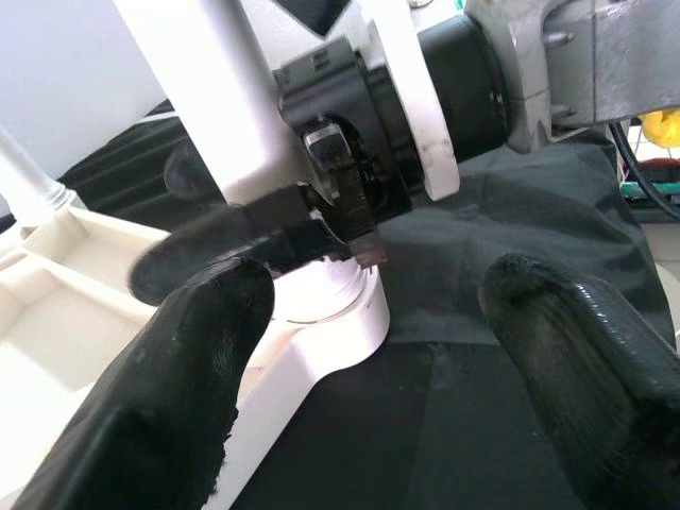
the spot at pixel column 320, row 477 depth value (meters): 0.17
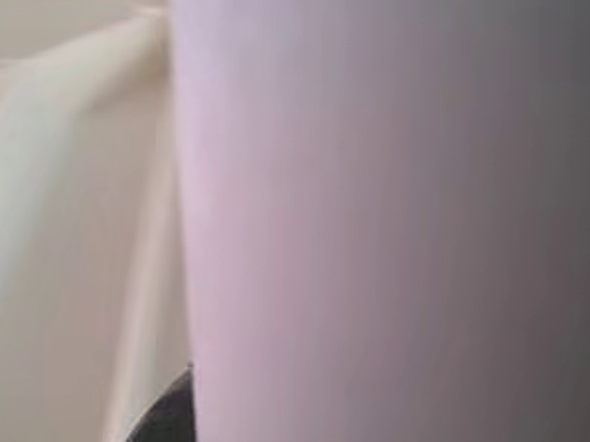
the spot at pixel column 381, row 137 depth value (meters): 0.05
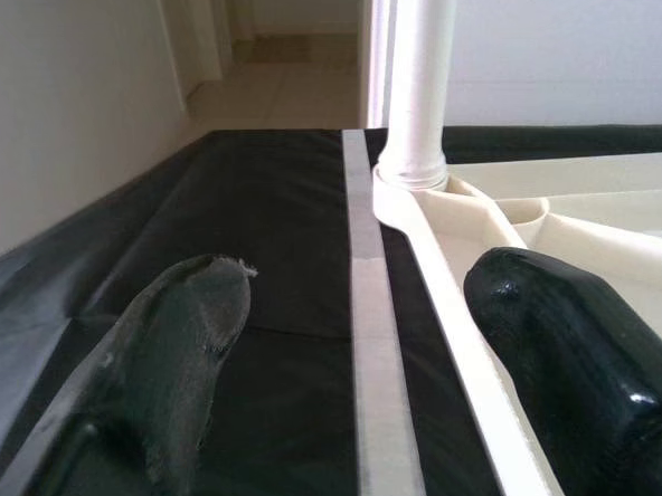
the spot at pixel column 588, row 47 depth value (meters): 0.42
